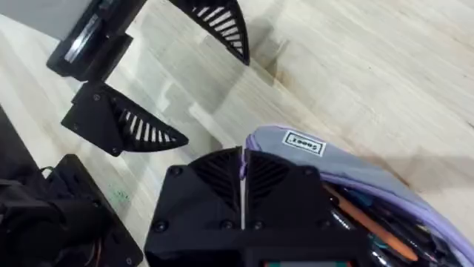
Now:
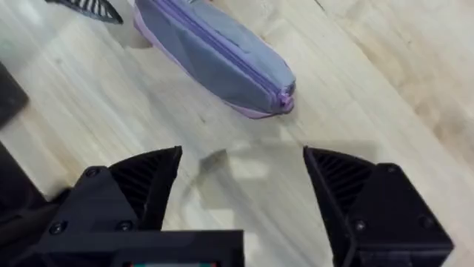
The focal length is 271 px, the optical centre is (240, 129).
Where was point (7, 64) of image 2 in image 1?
[122, 217]
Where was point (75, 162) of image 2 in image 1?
out of view
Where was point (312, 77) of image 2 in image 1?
out of view
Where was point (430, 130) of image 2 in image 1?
out of view
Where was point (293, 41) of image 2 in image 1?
[455, 188]
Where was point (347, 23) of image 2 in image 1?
out of view
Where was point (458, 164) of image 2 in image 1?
out of view
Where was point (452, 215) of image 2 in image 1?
out of view
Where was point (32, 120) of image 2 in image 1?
out of view
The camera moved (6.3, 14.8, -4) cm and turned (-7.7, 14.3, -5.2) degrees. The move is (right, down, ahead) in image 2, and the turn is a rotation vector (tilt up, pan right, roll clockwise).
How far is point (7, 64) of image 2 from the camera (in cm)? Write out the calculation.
Match in image 1: (122, 217)
Lens distortion: small
Corrected for the turn = (122, 217) rotated by (7.7, -14.3, 5.2) degrees = (28, 173)
Shift in y = 173 - 64 = 109 px
Pixels from centre = 173 - 129 = 44 px
Depth = (focal length · move down - pixels from centre · move ahead) / shift = (271 · 14.8 - 44 · (-4)) / 109 = (4010.8 - (-176)) / 109 = 4186.8 / 109 = 38.4 cm
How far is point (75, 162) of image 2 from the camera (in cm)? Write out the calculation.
Match in image 1: out of view, so can't triangulate
Depth by eye ≈ 37.2 cm
